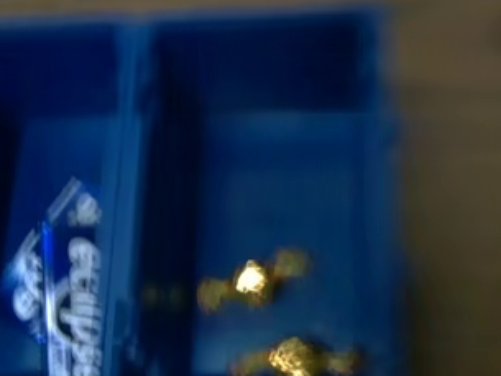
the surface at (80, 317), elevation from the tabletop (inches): 1.3
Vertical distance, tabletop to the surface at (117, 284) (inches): 3.1
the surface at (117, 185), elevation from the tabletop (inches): 3.1
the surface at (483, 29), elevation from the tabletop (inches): 0.0
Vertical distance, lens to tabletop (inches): 10.2
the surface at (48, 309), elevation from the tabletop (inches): 1.2
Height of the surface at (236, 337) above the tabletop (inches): 0.0
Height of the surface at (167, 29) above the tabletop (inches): 3.0
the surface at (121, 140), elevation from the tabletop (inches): 3.1
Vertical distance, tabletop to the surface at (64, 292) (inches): 1.3
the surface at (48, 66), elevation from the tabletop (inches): 2.0
